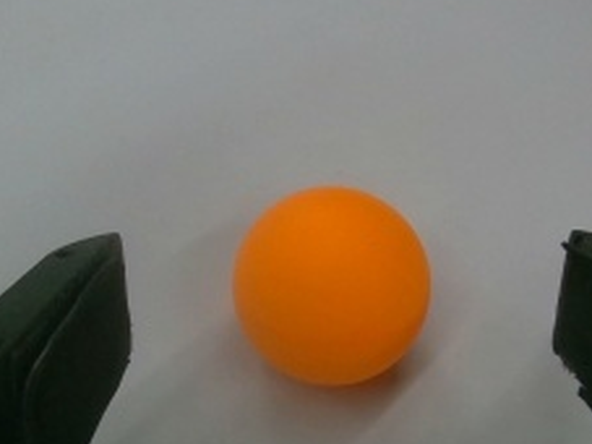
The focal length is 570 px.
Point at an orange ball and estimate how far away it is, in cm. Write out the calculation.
Pixel: (332, 283)
Edges: (331, 186), (331, 387)
Size in pixels = 387 - 186 = 201 px
Real size ≈ 3.9 cm
Depth = focal length · real size / size in pixels = 570 · 3.9 / 201 = 11.1 cm
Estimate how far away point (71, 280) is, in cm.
7.8
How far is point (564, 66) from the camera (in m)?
0.191
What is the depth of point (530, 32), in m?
0.201
